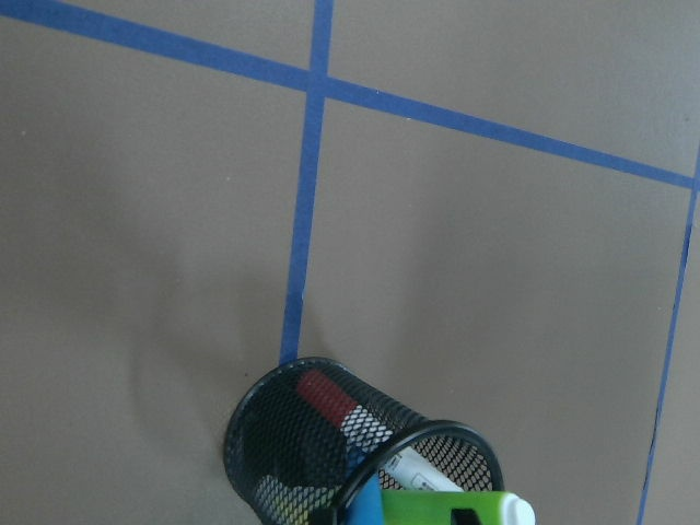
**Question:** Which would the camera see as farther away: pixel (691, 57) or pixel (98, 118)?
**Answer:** pixel (691, 57)

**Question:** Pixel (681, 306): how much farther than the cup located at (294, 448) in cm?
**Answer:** 25.6 cm

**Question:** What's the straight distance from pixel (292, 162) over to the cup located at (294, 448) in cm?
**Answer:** 13.1 cm

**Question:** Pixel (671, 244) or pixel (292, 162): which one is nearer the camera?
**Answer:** pixel (292, 162)

